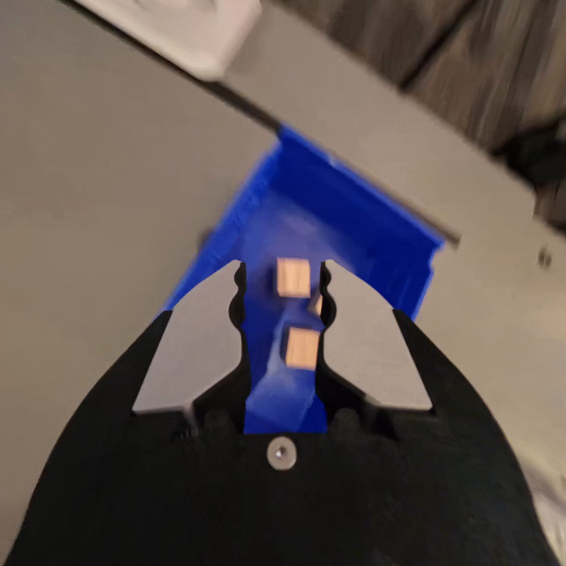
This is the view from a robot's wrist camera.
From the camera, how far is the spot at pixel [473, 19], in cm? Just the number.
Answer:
141.9
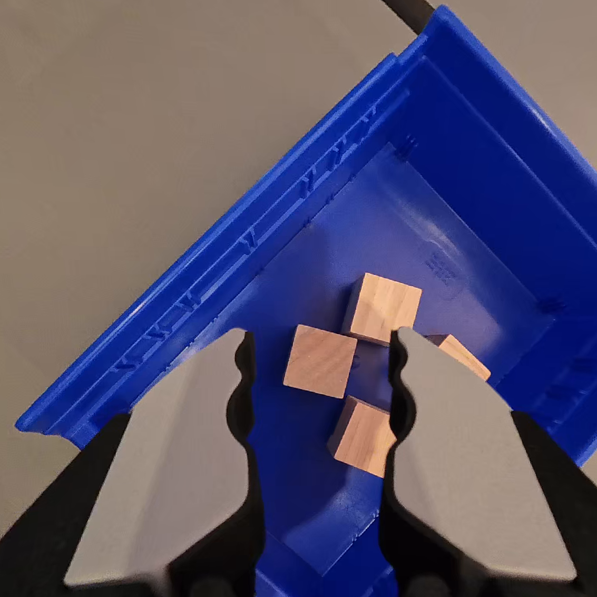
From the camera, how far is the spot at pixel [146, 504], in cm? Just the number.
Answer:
7.1
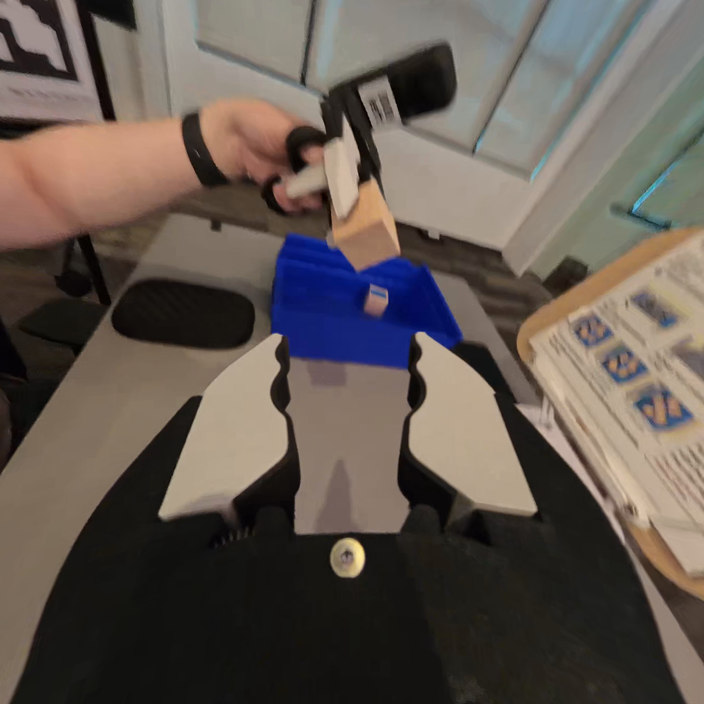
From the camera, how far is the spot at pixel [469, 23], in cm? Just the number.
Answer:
205.7
